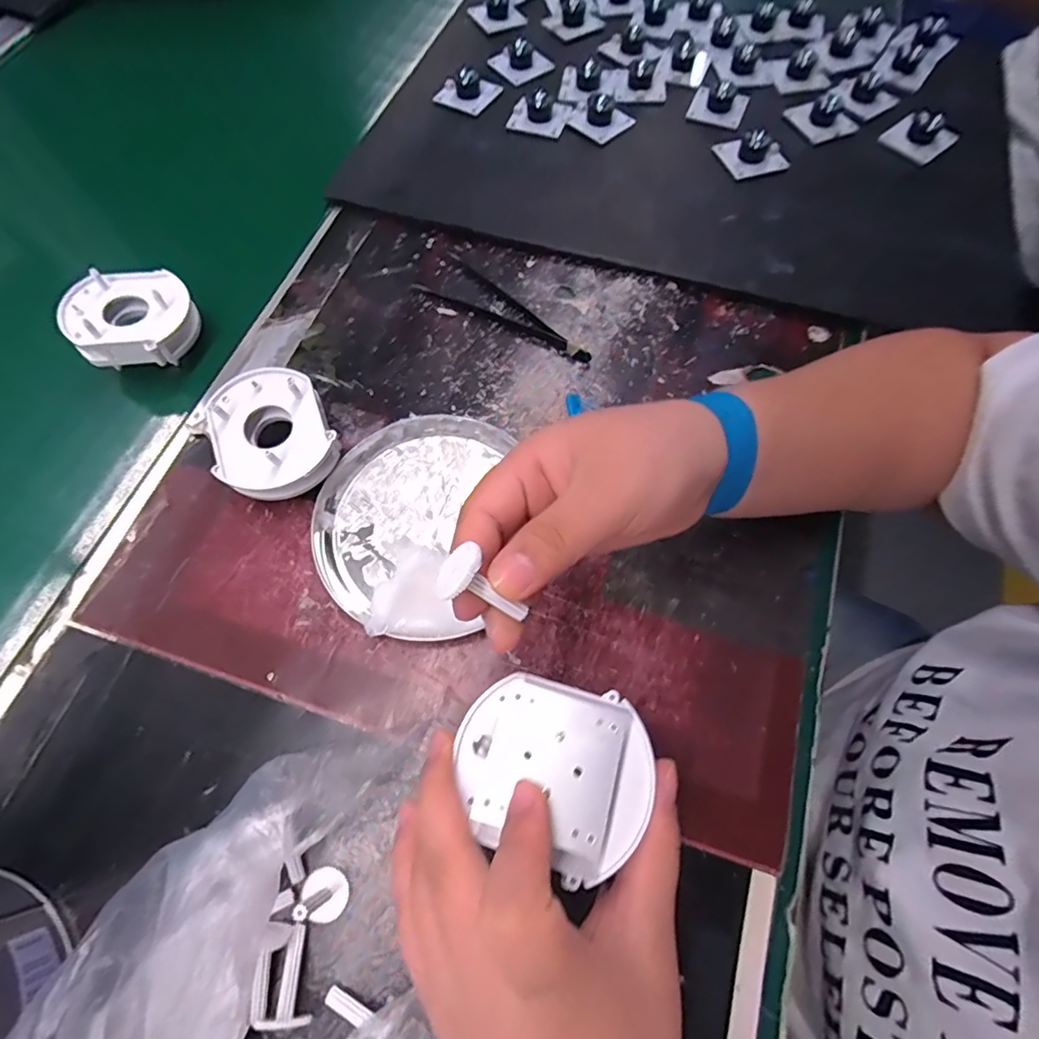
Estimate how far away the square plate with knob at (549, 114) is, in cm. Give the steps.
Edge pixels: (515, 104), (563, 129)
Physical size parallel to the image plane ≈ 4.3 cm
Apparent size = √((563 − 515)² + (129 − 104)²) = 54 px
Focal length ≈ 540 px
Distance = focal length × physical size / apparent size = 540 × 4.3 / 54 = 43.0 cm
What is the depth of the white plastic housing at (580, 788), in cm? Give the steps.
Edge pixels: (565, 685), (565, 889)
Physical size parallel to the image plane ≈ 6.9 cm
Apparent size = 889 − 685 = 204 px
Distance = focal length × physical size / apparent size = 540 × 6.9 / 204 = 18.3 cm
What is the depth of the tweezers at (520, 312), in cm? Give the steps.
Edge pixels: (419, 285), (587, 364)
Physical size parallel to the image plane ≈ 12.5 cm
Apparent size = √((587 − 419)² + (364 − 285)²) = 186 px
Distance = focal length × physical size / apparent size = 540 × 12.5 / 186 = 36.3 cm
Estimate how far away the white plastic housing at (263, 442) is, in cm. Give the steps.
Edge pixels: (204, 432), (337, 432)
Physical size parallel to the image plane ≈ 7.5 cm
Apparent size = 337 − 204 = 133 px
Distance = focal length × physical size / apparent size = 540 × 7.5 / 133 = 30.5 cm
